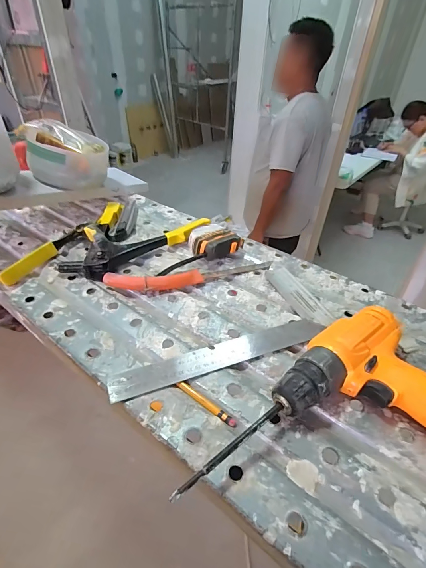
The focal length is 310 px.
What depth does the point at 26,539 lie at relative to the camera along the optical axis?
111.0 cm

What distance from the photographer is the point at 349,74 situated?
1923 mm

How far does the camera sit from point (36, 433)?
1.205 meters

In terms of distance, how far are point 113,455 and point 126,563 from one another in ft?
1.322

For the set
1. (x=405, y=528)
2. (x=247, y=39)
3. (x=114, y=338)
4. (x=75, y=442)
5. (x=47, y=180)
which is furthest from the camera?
(x=247, y=39)

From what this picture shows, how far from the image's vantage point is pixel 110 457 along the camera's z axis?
4.330 feet

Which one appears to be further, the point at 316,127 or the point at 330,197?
the point at 330,197

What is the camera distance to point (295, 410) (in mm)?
281

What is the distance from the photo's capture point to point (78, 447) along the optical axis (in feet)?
4.189

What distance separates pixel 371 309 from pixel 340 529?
23.7 cm

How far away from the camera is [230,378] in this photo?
0.341m

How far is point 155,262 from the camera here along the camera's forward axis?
0.523m

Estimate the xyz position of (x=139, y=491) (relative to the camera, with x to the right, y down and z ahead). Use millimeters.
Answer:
(-321, 912, 1304)

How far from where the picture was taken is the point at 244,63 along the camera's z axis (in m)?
2.283

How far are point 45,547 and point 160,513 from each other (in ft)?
1.472

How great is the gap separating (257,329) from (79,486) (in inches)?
51.42

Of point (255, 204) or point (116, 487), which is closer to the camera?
point (116, 487)

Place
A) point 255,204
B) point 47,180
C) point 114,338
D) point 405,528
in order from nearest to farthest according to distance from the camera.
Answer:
point 405,528 → point 114,338 → point 47,180 → point 255,204

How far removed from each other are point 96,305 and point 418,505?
0.408 metres

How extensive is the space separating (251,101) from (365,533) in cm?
263.0

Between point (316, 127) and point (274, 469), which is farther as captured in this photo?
point (316, 127)

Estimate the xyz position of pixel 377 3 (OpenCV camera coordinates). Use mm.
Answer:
(860, -1459, 1732)

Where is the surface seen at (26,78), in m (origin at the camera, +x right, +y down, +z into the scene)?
(-0.816, -0.897, 1.377)
